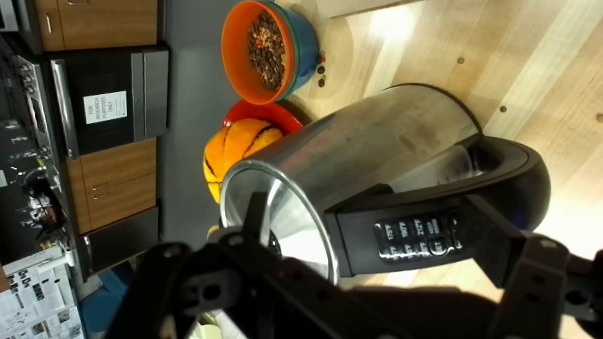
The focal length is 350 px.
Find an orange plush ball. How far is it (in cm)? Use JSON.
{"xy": [252, 133], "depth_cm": 47.5}
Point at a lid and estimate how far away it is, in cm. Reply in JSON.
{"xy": [294, 220], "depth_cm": 22.0}
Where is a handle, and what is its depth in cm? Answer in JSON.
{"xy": [59, 74], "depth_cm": 244.9}
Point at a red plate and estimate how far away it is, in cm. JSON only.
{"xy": [271, 112], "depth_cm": 50.0}
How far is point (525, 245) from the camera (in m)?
0.12
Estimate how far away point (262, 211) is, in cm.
13.9
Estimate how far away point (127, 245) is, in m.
3.97
